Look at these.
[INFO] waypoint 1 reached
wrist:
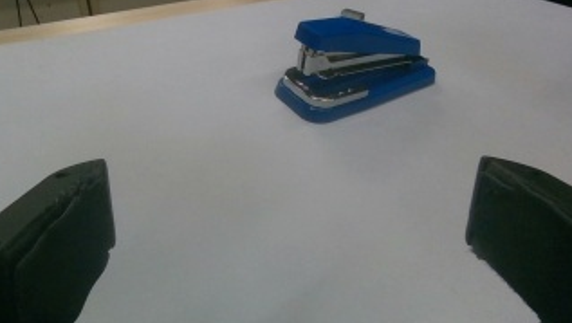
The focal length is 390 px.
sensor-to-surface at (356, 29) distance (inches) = 10.7
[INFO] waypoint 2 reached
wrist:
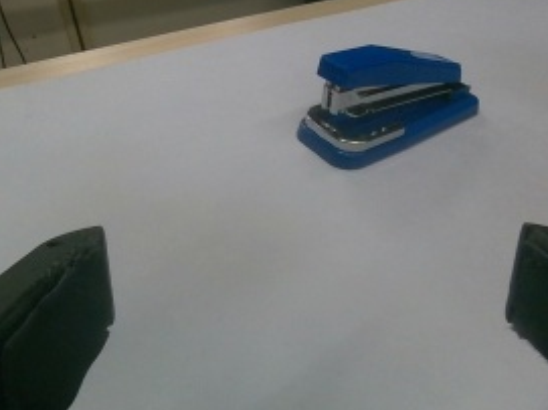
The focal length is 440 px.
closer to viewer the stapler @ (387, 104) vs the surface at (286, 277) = surface at (286, 277)
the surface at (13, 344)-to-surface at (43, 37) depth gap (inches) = 49.0
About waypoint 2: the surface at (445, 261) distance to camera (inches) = 8.5
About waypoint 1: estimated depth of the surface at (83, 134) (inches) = 9.5
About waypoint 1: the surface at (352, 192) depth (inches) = 9.0
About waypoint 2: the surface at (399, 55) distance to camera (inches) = 10.8
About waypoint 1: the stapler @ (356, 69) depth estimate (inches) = 11.4
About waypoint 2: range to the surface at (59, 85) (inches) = 13.8
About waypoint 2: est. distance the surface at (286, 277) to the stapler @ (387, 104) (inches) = 5.5
